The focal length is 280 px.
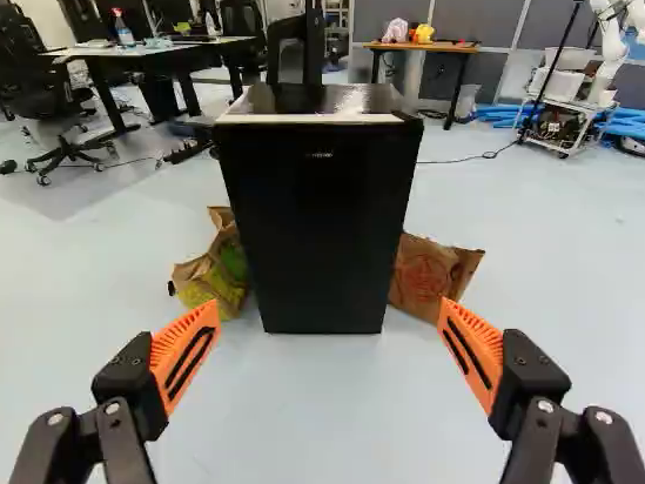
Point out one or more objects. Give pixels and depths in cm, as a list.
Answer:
- brown bag (423, 280): 108.0 cm
- black fridge (315, 216): 73.6 cm

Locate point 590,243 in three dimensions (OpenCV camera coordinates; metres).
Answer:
(1.448, 0.010, 1.467)

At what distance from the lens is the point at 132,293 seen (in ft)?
4.178

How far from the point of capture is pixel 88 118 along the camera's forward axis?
342.6cm

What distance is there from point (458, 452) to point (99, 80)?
3541mm

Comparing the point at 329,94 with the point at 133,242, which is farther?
the point at 133,242

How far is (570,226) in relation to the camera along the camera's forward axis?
5.200 feet

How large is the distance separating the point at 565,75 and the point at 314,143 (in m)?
2.583

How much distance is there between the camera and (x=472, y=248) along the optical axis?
1.455 m

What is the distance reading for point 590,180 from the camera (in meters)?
1.991

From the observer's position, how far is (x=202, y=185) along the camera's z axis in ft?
6.704

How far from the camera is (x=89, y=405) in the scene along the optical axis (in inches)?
35.64

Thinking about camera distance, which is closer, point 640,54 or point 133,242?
point 133,242

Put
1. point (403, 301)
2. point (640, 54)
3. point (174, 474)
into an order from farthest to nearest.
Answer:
point (640, 54), point (403, 301), point (174, 474)

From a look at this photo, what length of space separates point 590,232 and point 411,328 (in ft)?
4.294

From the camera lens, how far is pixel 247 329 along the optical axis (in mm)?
1117

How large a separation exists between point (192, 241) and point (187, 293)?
1.984 ft

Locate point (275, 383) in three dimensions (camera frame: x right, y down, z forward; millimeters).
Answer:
(-159, 485, 951)
